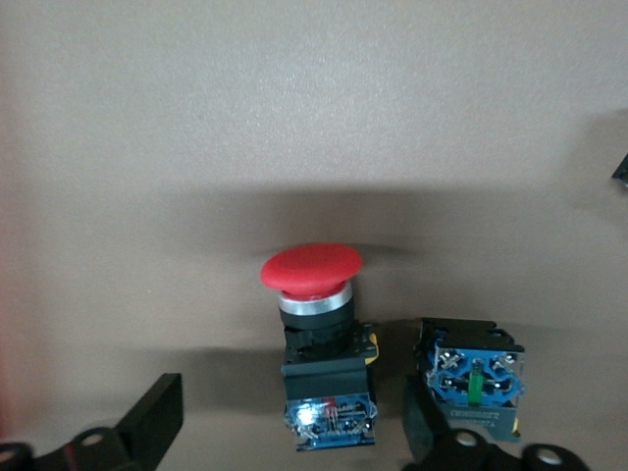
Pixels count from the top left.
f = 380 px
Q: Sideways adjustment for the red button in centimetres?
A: right by 0.9cm
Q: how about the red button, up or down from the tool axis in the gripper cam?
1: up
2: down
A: 1
